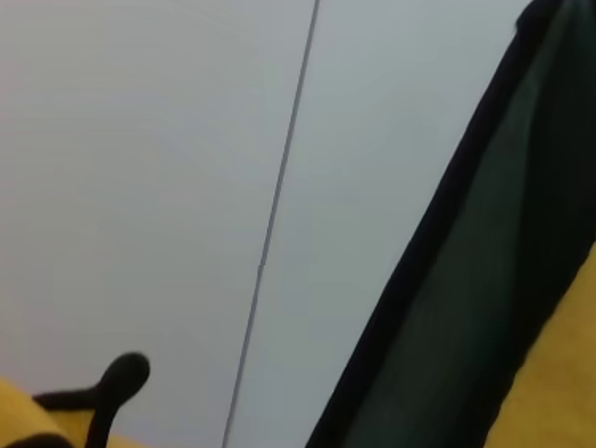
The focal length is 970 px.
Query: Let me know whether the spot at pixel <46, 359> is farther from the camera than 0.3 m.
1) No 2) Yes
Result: 2
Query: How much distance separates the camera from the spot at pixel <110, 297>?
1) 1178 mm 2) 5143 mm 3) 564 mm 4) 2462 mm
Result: 3
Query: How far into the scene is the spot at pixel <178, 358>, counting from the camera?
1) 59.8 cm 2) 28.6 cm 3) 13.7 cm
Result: 1
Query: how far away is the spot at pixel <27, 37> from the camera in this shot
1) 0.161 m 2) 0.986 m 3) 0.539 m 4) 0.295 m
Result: 3
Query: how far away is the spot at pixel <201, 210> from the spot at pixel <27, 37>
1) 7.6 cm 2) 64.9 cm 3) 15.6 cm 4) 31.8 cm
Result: 3
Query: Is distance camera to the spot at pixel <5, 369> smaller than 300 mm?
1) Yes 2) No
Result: 2
